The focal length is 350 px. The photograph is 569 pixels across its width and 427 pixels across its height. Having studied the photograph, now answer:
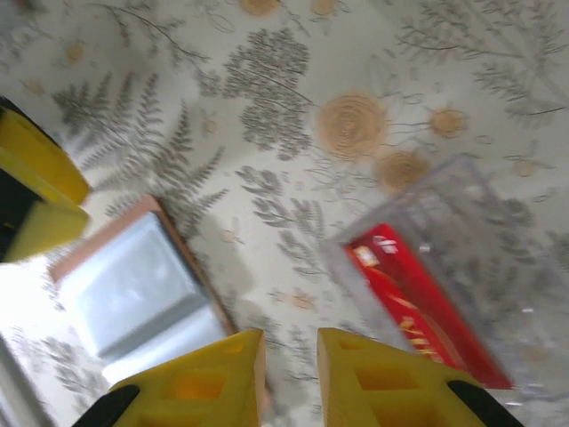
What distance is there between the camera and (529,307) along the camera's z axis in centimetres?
18.9

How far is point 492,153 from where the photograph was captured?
0.192 meters

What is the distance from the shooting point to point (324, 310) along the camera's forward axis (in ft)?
0.705

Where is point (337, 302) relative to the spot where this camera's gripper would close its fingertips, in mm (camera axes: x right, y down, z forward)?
(30, 19, 120)

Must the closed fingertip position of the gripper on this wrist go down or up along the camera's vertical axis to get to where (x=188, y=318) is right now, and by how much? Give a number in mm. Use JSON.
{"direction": "down", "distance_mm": 32}

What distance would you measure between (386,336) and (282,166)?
121 mm

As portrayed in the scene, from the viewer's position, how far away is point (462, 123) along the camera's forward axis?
0.196 meters

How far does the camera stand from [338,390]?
2.42 inches

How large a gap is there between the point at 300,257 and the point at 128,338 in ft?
0.428

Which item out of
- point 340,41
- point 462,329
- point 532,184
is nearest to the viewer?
point 462,329

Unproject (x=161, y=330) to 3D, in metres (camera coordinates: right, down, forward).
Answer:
(-0.084, 0.078, 0.230)

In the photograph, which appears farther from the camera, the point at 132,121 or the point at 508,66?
the point at 132,121

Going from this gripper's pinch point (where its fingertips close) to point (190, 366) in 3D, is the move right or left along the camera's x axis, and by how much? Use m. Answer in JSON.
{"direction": "left", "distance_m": 0.021}

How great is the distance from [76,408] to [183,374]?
0.262 metres

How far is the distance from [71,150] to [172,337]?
6.18 inches

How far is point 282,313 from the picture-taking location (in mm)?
221

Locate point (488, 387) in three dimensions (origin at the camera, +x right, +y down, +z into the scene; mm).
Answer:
(92, 80, 157)

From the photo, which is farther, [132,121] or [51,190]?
[132,121]

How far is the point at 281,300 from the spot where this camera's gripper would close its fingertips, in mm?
129

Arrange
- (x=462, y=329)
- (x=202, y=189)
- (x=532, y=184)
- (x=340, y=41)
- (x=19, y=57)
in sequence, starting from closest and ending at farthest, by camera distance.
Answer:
(x=462, y=329), (x=532, y=184), (x=340, y=41), (x=202, y=189), (x=19, y=57)

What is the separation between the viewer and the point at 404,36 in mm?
202

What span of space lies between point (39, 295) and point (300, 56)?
261mm

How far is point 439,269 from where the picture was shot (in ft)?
0.651

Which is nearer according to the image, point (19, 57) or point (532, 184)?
point (532, 184)

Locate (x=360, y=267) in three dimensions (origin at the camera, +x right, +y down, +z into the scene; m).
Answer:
(0.038, 0.028, 0.181)

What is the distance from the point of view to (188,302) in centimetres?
22.4

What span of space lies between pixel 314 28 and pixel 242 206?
0.120m
